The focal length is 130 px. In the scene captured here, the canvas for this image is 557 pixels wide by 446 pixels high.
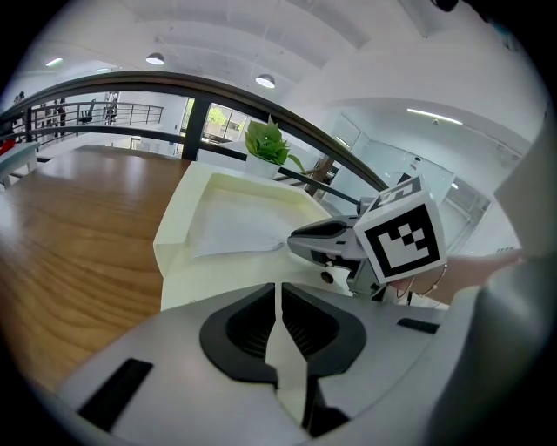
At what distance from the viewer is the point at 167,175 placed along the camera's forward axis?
26.6 centimetres

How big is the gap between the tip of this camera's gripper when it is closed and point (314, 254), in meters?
0.067

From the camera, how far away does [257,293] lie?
3.32 inches

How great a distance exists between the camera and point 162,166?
0.942ft

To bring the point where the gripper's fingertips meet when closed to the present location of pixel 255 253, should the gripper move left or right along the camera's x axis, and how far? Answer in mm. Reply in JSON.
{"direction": "left", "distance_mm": 42}

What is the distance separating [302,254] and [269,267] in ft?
0.170

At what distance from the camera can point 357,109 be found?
220.0cm

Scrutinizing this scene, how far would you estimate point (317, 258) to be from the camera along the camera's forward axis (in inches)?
6.40

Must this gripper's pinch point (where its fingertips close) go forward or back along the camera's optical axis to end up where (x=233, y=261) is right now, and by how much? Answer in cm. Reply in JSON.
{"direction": "forward", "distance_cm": 5.8}

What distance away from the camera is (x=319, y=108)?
2.604 m

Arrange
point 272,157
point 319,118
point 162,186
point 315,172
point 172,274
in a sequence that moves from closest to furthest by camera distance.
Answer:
1. point 172,274
2. point 162,186
3. point 272,157
4. point 315,172
5. point 319,118

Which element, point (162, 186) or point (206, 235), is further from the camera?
point (162, 186)

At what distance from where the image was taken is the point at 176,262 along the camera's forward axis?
0.129 metres

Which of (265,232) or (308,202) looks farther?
(308,202)

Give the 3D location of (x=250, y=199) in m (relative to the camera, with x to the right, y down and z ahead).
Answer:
(-0.067, -0.051, 0.312)

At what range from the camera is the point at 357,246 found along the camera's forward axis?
124 mm

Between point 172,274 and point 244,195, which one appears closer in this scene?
point 172,274

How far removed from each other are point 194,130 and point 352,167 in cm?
75.4

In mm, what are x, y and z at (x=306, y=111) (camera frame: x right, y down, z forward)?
(790, -2997, 2958)

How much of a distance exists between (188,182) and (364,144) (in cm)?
435.4

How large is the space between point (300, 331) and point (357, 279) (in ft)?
0.328

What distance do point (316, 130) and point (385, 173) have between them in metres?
3.304

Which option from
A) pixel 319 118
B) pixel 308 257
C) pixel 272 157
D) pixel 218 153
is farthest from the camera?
pixel 319 118

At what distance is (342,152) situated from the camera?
557 millimetres

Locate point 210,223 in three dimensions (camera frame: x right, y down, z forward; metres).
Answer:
(-0.112, 0.004, 0.203)

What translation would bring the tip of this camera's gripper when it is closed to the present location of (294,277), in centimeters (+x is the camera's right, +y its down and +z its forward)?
(1.7, 3.2, 7.8)

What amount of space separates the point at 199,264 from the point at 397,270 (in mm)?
201
